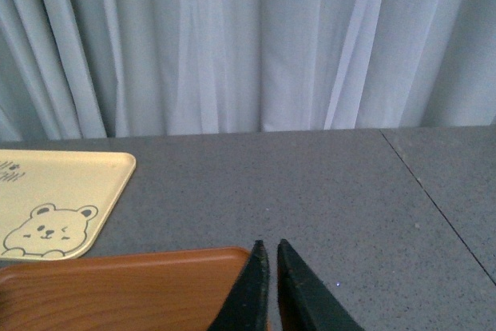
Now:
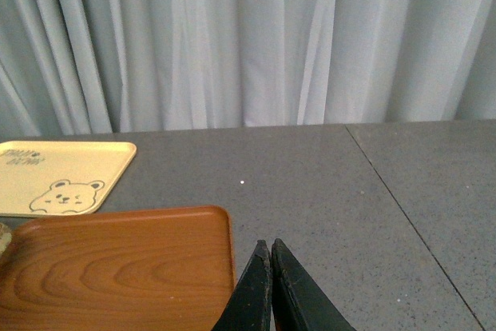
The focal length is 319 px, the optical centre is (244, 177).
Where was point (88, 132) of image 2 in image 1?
[77, 136]
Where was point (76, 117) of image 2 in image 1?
[63, 120]
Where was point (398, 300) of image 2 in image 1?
out of view
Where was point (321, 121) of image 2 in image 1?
[352, 126]
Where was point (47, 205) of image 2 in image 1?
[26, 241]
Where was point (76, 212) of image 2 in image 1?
[62, 252]
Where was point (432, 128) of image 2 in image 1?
[482, 135]
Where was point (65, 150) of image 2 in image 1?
[51, 162]
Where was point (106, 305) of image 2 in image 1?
out of view
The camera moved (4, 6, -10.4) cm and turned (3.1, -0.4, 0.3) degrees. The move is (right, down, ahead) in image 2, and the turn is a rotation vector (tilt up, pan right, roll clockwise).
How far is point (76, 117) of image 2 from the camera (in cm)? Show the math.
Match in image 1: (63, 120)
Lens distortion: small
With the camera's turn undone = (63, 120) rotated by (-3.1, 0.4, -0.3) degrees = (67, 139)
Shift in y = 139 - 117 = 22 px
Pixels from centre = 139 - 177 = -38 px
Depth = (focal length * move down - pixels from centre * move ahead) / shift = (319 * 6 - (-38) * (-10.4)) / 22 = (1914 - 395.2) / 22 = 1518.8 / 22 = 69.0 cm
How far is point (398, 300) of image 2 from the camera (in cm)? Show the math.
Match in image 1: out of view, so can't triangulate
Estimated depth ≈ 35.2 cm
